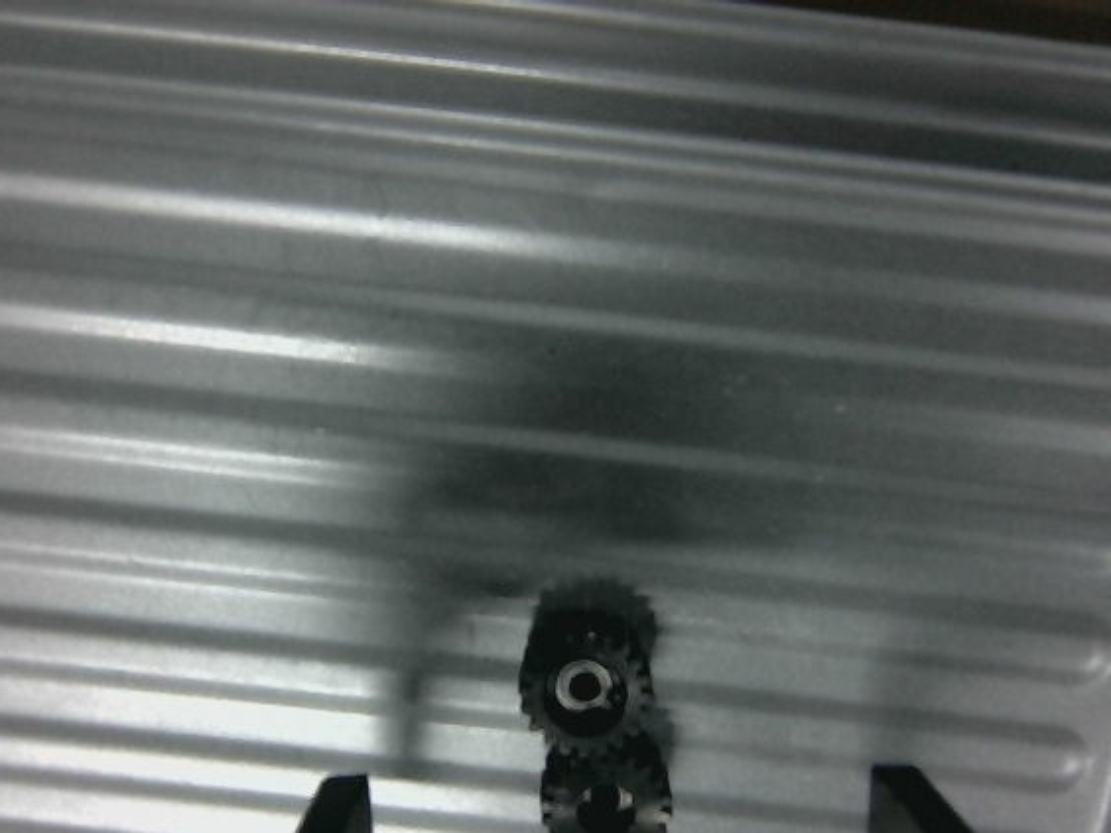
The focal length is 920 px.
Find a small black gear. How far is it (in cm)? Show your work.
Position in the image: (607, 806)
Edge pixels: (542, 815), (670, 797)
Apparent span = sqrt((670 - 542)^2 + (815 - 797)^2) = 129 px
Actual span ≈ 2.1 cm
Distance from the camera = focal length * actual span / apparent span = 920 * 2.1 / 129 = 15.0 cm
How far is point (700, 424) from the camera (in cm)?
14.8
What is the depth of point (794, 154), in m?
0.14
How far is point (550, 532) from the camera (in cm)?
15.2
